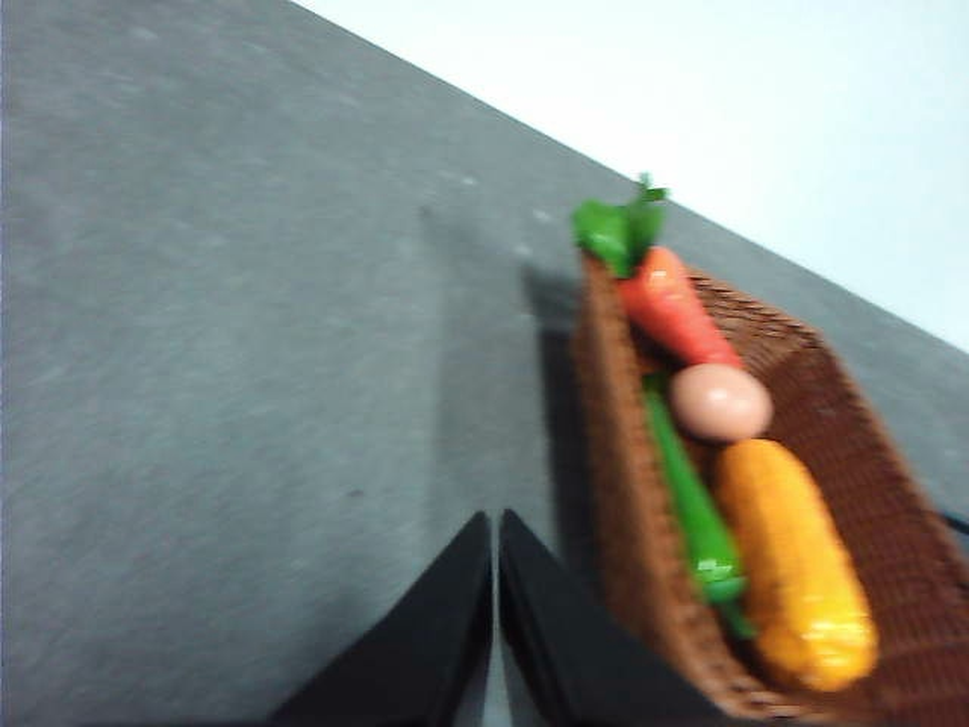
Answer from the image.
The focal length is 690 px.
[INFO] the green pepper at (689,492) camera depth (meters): 0.302
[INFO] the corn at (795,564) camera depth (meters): 0.281
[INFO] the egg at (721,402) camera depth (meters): 0.373
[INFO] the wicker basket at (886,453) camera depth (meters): 0.383
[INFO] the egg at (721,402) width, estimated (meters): 0.056
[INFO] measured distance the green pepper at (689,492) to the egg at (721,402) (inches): 3.5
